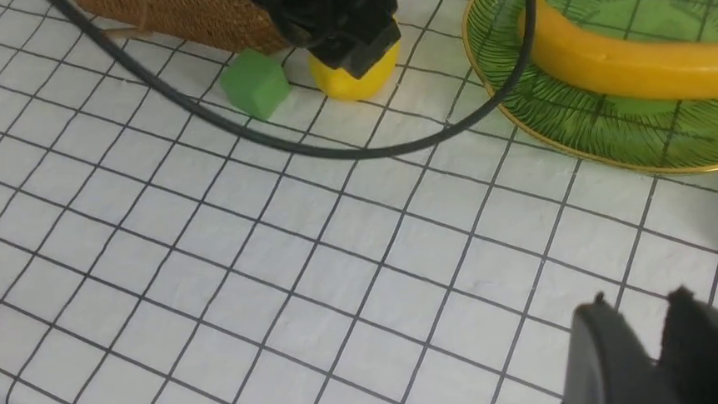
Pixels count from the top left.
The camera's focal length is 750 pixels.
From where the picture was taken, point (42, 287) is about 54.2 cm away.
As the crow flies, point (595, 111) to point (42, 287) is 41.4 cm.
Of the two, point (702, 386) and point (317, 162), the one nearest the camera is point (702, 386).
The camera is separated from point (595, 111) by 53.8 cm.
